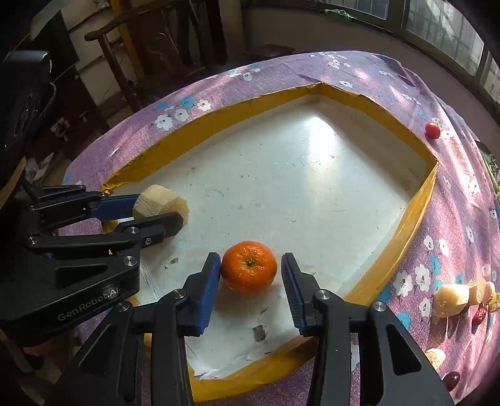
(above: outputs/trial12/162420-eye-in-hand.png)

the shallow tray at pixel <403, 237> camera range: 4 inches
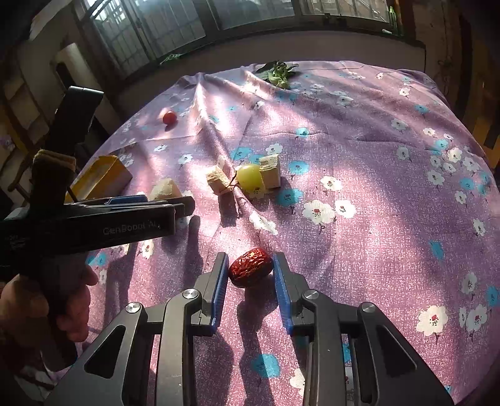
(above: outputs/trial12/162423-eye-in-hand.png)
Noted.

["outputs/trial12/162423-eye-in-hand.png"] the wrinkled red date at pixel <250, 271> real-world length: 1 inch
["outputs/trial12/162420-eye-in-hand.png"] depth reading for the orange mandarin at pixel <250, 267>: 4 inches
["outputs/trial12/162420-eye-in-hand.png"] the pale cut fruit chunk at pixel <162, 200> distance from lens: 5 inches
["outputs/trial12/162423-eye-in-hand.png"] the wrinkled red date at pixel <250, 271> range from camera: 4 inches
